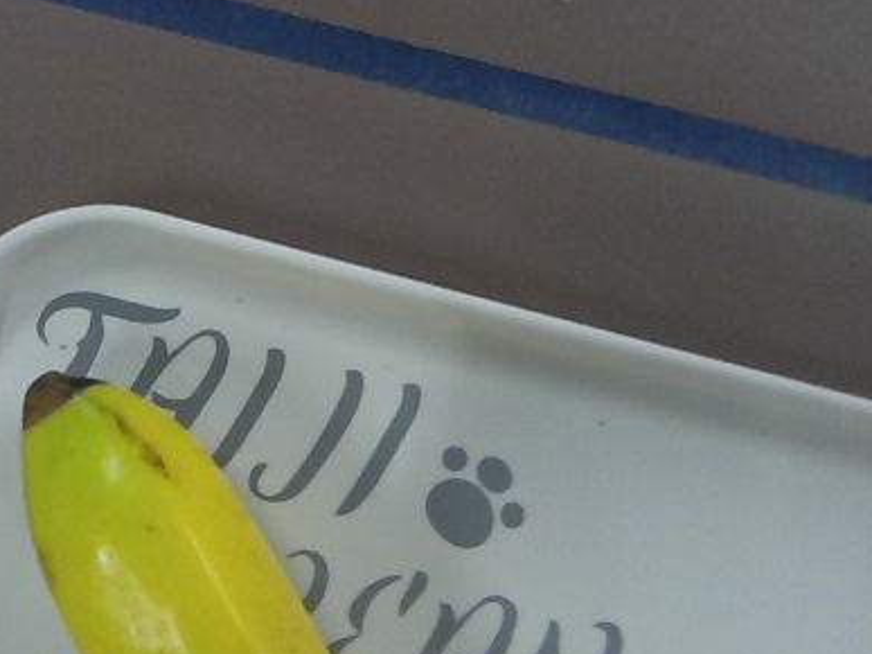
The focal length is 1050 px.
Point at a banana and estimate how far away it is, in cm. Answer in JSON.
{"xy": [188, 621], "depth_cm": 17.1}
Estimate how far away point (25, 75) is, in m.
0.219
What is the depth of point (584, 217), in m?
0.220
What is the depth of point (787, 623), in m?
0.209
